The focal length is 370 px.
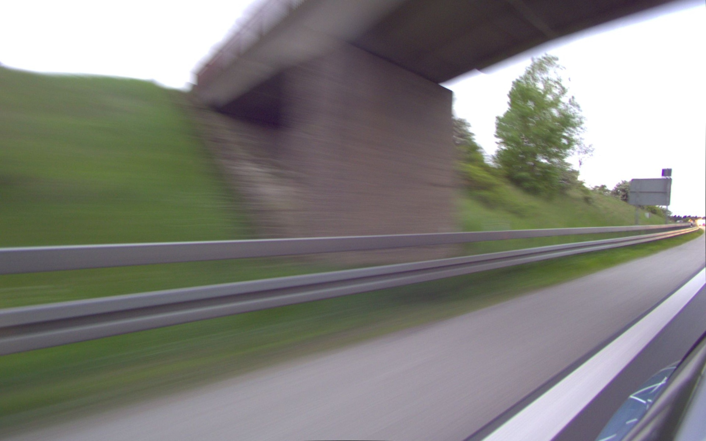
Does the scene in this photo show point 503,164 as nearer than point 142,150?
No

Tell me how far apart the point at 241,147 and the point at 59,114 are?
5.25m

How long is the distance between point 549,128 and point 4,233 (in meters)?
29.1

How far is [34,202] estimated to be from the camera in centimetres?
623

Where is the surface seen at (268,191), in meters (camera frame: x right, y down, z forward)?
(-2.40, -0.72, 10.96)

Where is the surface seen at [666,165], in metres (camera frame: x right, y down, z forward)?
(23.53, -3.60, 26.99)

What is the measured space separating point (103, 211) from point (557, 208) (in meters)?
25.0

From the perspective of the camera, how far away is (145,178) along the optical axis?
8347 millimetres

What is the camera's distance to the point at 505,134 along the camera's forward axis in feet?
96.2

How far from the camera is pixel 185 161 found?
32.5ft

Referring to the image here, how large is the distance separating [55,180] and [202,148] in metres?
4.96

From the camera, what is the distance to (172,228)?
6.85m

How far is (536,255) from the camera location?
8640 mm

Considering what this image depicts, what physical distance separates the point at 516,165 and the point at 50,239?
33.1 m

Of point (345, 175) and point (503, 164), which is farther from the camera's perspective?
point (503, 164)

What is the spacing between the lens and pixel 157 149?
32.2 feet

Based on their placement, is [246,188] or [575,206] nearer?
[246,188]

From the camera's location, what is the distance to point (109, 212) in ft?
22.2

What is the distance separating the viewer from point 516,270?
895cm

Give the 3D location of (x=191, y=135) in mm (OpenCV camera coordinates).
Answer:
(-5132, -2550, 11947)

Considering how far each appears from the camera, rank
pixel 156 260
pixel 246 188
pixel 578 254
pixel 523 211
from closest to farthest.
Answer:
1. pixel 156 260
2. pixel 246 188
3. pixel 578 254
4. pixel 523 211

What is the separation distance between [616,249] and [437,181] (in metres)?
8.84

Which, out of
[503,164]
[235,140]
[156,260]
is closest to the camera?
[156,260]
